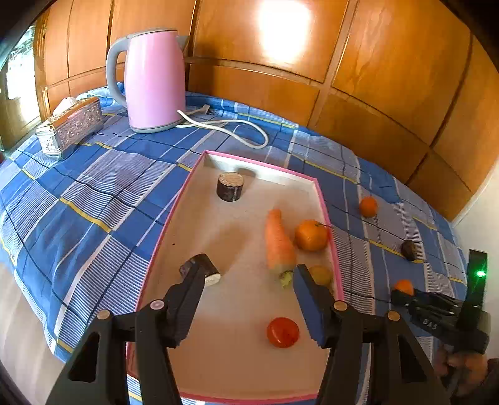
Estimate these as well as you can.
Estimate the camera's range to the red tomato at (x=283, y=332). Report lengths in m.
The depth at the red tomato at (x=283, y=332) is 0.144 metres.
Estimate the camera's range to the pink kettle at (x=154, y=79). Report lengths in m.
The depth at the pink kettle at (x=154, y=79) is 0.278 metres.
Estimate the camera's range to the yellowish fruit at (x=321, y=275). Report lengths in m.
The depth at the yellowish fruit at (x=321, y=275) is 0.190 metres.
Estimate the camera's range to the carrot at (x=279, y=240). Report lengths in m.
The depth at the carrot at (x=279, y=240) is 0.206 metres.
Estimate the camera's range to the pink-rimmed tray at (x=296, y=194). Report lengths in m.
The depth at the pink-rimmed tray at (x=296, y=194) is 0.299 metres.
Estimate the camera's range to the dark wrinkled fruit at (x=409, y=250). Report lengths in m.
The depth at the dark wrinkled fruit at (x=409, y=250) is 0.263 metres.
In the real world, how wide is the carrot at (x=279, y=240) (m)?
The physical width of the carrot at (x=279, y=240) comes out to 0.030 metres.
